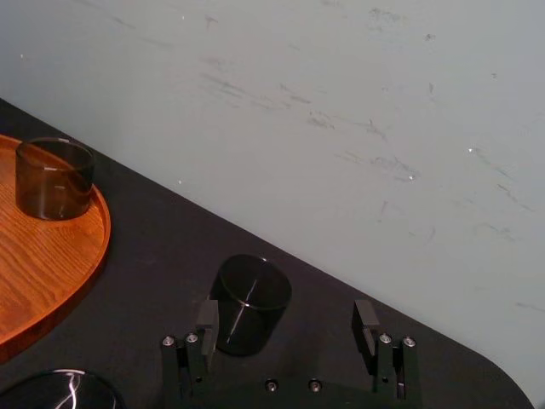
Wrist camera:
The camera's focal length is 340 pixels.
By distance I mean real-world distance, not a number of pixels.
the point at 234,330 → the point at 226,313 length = 1.6 centimeters
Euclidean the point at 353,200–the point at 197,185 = 21.6 centimeters
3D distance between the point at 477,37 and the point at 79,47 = 48.4 centimeters
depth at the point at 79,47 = 45.4 centimeters
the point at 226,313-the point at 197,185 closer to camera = the point at 226,313
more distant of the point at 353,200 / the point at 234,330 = the point at 353,200
